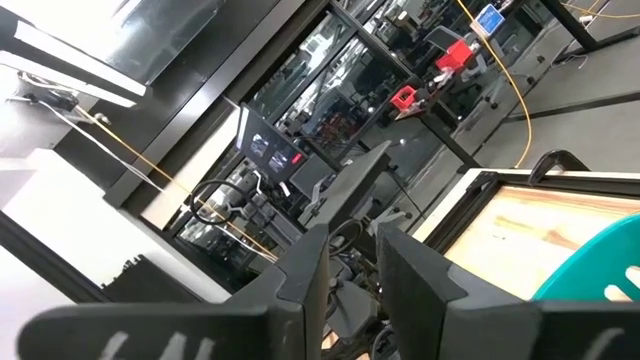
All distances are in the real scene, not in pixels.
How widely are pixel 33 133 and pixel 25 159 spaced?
12.63 inches

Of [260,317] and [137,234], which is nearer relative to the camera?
[260,317]

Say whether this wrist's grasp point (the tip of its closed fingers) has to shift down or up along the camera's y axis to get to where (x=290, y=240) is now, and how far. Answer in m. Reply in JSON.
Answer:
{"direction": "down", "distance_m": 0.079}

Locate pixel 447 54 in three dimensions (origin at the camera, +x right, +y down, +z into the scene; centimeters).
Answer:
(86.4, -89.6, 230.6)

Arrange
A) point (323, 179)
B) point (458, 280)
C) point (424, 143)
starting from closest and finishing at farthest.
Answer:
point (458, 280) < point (323, 179) < point (424, 143)

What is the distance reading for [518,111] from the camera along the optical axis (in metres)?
2.878

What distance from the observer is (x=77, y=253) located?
10.079ft

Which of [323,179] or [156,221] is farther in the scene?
[156,221]

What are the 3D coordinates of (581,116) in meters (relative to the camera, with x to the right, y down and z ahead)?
(1.652, -0.412, 2.083)

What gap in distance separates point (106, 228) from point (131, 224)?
223 mm

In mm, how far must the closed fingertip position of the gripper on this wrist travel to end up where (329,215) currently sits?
1116

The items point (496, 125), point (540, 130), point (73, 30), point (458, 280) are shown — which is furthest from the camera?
point (496, 125)

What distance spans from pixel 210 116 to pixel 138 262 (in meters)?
1.612

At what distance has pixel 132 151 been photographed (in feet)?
10.585

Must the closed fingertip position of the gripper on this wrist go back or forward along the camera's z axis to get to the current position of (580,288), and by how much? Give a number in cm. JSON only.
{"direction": "forward", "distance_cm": 19.8}

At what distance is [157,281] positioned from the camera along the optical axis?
310.4cm

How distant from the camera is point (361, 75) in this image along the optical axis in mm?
3652

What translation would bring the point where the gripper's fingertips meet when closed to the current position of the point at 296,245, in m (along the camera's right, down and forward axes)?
(-0.018, -0.001, -0.022)

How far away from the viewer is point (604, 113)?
1.921 metres

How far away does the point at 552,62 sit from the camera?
300.1cm

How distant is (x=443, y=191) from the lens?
9.944 feet

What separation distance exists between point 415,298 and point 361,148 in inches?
141.21

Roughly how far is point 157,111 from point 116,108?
0.385 metres

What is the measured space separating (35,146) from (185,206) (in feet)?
4.742

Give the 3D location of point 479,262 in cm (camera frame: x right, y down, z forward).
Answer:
(27.2, 14.6, 57.4)

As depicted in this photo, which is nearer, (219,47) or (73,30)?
(73,30)

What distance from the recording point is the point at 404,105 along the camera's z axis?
260.4 cm
